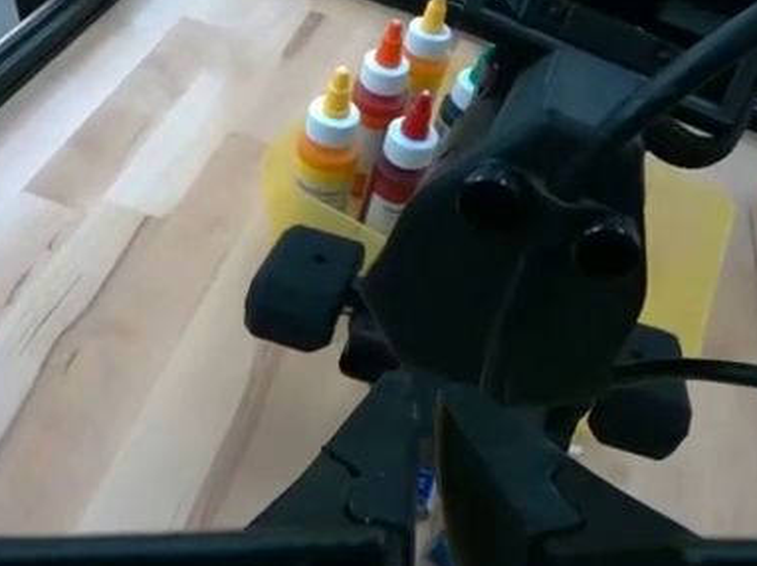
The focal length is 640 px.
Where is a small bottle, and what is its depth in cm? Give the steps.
Position in the image: (325, 139)
Endpoints: (322, 201), (333, 73)
Apparent size = √((333 − 322)² + (201 − 73)²) = 128 px
True size ≈ 7.1 cm
Depth = focal length × true size / apparent size = 640 × 7.1 / 128 = 35.5 cm
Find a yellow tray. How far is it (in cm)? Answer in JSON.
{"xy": [688, 204], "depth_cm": 44.1}
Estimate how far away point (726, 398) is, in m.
0.399
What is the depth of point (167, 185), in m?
0.412
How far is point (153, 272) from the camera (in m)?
0.371
